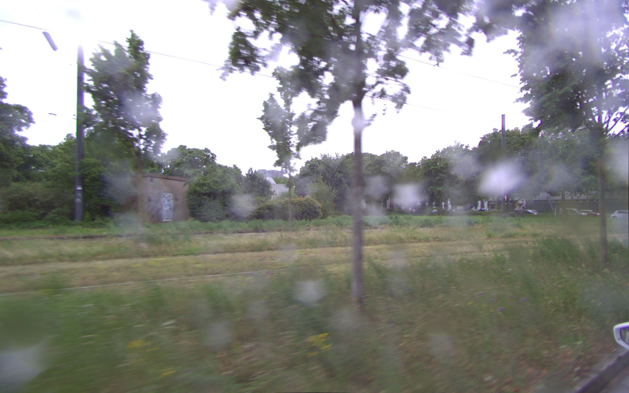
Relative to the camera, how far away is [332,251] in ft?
32.7

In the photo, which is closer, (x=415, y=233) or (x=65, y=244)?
(x=65, y=244)

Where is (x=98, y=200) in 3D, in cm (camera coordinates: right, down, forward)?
(-1366, 9, 2012)

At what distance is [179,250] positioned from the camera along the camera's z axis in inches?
402

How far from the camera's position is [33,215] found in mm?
18703

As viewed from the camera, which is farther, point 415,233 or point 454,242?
point 415,233

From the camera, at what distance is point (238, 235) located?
41.9 feet

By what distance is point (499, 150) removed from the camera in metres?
42.3

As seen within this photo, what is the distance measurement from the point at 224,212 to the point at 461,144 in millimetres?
38563

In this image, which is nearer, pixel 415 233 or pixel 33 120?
pixel 415 233

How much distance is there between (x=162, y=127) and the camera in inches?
445

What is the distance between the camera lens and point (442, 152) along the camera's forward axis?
164 feet

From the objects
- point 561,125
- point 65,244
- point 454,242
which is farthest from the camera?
point 454,242

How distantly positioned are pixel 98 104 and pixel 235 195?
1407 centimetres

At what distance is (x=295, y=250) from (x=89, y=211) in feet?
55.9

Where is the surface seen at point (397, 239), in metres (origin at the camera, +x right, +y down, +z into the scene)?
(3.55, 1.73, 14.15)

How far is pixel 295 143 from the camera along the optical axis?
46.8 ft

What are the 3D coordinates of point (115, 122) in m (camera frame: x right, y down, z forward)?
(-6.93, -2.51, 11.10)

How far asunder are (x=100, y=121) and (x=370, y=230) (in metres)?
11.2

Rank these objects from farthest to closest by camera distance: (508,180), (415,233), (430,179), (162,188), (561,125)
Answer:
(430,179) > (508,180) > (162,188) > (415,233) > (561,125)

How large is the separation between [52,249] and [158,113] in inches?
208

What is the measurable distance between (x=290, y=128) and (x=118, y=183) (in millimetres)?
13405

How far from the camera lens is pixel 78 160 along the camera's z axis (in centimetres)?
1922
